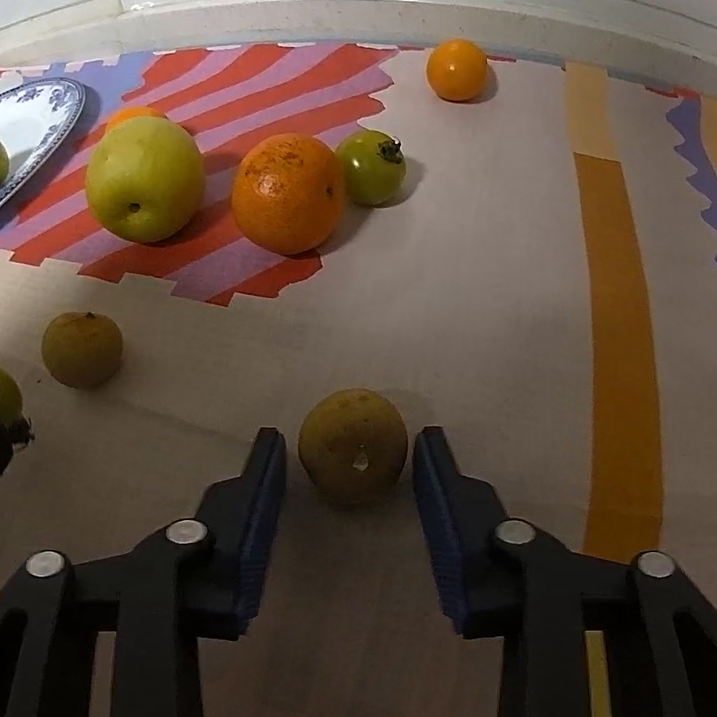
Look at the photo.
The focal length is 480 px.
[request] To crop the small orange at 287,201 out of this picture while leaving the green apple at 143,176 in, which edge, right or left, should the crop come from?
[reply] right
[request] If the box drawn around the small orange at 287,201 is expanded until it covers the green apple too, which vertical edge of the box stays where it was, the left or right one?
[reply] right
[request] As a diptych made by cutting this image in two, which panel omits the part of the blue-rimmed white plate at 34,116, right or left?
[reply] right
